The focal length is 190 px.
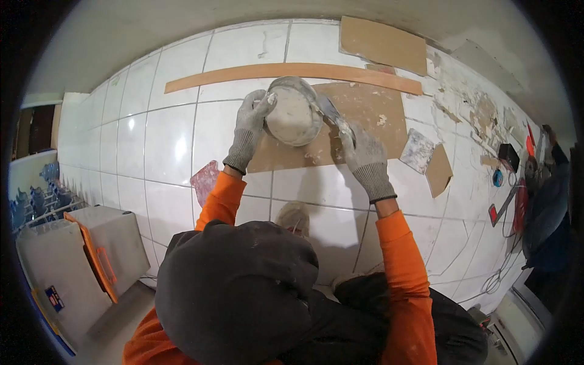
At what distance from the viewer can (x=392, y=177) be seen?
1.666ft

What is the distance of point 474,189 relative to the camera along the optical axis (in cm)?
46.8

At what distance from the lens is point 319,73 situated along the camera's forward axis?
1.545 ft

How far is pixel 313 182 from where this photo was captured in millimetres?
544

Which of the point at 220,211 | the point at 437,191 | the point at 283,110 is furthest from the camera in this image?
the point at 437,191

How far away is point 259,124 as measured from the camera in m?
0.347

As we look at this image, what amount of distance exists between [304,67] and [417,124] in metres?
0.385

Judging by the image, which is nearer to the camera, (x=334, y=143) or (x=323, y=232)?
(x=334, y=143)

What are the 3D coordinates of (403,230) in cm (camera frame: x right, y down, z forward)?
(21.9, 8.3, 33.1)

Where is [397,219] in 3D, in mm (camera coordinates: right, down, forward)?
(203, 59, 333)

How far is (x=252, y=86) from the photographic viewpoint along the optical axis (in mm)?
501

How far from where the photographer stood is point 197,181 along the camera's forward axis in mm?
580

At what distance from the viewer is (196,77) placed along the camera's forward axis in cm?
50.7

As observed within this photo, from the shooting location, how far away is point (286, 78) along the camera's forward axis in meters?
0.397

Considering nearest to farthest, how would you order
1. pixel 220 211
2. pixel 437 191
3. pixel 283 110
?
pixel 220 211 < pixel 283 110 < pixel 437 191

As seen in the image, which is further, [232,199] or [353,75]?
[353,75]

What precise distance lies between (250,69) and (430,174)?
658mm

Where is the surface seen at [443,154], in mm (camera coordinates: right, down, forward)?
(473, -113, 460)

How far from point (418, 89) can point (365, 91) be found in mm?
186

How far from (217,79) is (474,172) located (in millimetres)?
973

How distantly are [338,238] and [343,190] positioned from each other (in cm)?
15.1

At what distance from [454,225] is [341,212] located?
1.536ft
